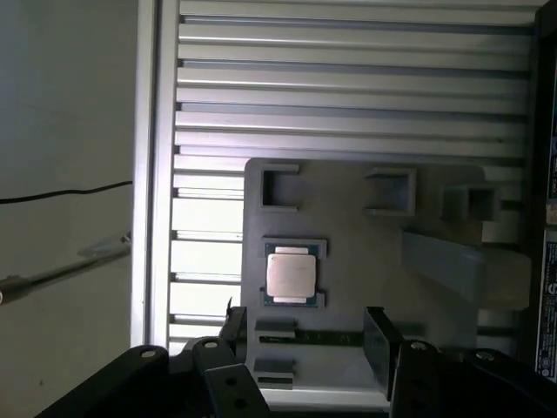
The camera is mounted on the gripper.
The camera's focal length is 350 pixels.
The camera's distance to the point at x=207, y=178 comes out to 12.5 inches.
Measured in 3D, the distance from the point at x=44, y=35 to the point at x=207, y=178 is 48.4 inches.
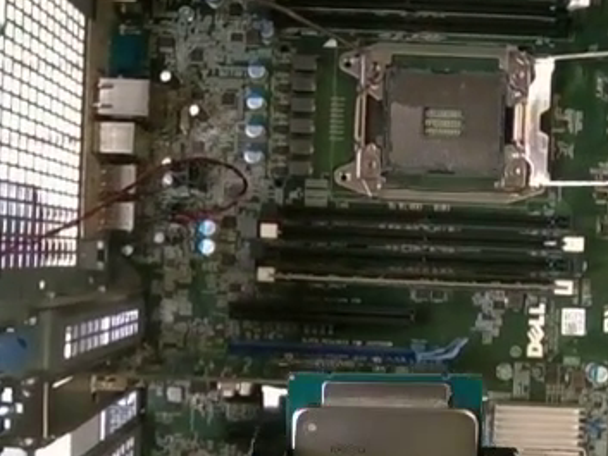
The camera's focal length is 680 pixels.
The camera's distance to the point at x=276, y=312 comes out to 12.9 inches.
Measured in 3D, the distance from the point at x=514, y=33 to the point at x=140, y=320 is 9.0 inches.
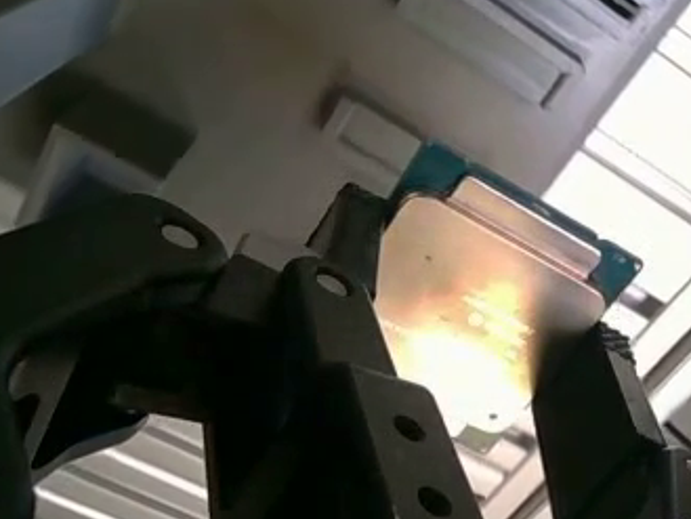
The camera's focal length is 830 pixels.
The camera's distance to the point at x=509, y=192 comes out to 5.3 inches.
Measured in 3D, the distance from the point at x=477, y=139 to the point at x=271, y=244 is 6.3 inches.
